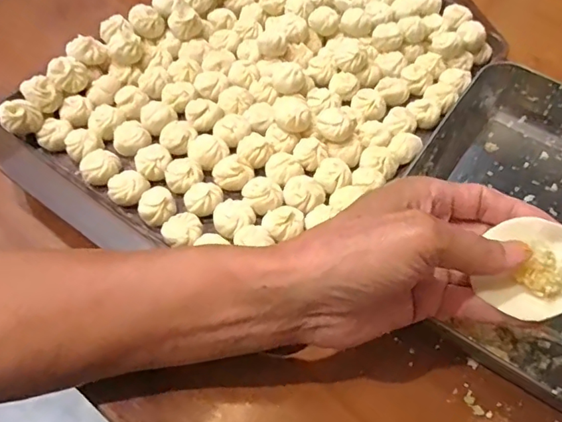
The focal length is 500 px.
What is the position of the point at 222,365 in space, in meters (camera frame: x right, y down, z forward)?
(-0.038, 0.101, 0.325)

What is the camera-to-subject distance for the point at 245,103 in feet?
1.371

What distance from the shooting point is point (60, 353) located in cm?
25.9

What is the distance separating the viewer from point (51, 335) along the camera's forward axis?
10.23 inches

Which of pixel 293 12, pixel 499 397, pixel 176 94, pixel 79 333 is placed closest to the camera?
pixel 79 333

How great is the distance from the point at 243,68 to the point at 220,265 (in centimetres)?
24.5

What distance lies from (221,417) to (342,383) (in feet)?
0.259

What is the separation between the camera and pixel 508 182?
1.331 ft

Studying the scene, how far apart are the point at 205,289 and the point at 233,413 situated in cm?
10.8

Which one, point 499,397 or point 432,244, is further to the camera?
point 499,397

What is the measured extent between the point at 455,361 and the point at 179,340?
0.184m

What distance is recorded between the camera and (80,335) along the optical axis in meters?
0.258

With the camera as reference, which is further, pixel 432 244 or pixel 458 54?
pixel 458 54

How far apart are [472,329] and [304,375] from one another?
11.1 centimetres

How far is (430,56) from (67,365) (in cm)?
39.1

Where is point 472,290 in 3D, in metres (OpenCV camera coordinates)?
(0.107, 0.044, 0.270)

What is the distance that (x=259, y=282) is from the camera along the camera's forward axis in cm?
23.8

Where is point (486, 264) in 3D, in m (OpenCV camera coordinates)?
(0.103, 0.027, 0.244)

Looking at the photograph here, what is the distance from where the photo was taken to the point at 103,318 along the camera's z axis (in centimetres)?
25.7

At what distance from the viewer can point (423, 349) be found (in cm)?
32.7

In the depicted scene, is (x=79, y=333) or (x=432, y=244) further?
(x=79, y=333)

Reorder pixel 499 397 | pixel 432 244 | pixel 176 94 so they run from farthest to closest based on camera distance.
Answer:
pixel 176 94, pixel 499 397, pixel 432 244

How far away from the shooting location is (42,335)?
0.854 feet
